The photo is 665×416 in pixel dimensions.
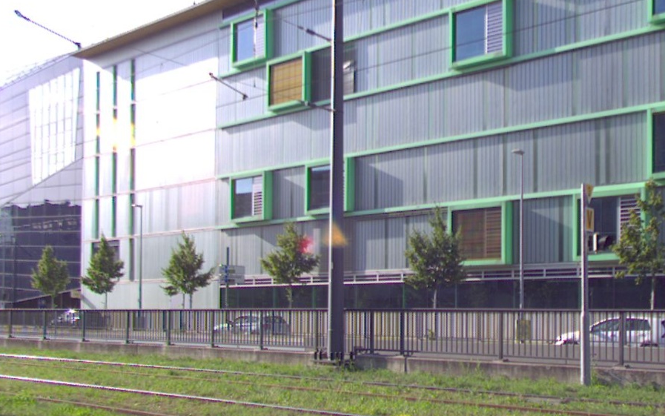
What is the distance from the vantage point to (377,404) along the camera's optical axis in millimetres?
10434

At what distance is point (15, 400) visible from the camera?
36.5ft

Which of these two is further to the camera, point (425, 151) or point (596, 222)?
point (425, 151)

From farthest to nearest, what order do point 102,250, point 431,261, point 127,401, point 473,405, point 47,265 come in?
point 47,265 → point 102,250 → point 431,261 → point 127,401 → point 473,405

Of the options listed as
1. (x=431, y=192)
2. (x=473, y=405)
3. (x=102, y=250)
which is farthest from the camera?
(x=102, y=250)

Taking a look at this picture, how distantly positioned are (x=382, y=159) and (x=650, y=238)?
63.0 feet

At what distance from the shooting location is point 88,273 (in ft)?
181

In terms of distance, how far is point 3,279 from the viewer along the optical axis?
253 feet

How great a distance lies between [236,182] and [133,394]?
1634 inches

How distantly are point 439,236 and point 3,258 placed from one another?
56.4 meters

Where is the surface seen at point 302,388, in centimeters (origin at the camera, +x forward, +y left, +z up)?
(1338, 53, -319)

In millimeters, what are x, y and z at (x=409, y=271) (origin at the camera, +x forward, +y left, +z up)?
(36069, -3818, -3002)

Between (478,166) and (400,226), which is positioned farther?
(400,226)

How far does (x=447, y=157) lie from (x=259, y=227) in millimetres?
15778

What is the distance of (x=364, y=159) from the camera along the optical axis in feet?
152

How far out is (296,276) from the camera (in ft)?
140

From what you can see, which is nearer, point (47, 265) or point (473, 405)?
point (473, 405)

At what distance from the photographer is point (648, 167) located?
109ft

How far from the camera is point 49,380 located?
15394 mm

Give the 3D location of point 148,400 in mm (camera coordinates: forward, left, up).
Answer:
(11841, 2882, -2952)

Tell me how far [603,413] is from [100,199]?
203ft

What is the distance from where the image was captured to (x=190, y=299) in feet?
187

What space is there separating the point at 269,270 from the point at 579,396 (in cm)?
3241
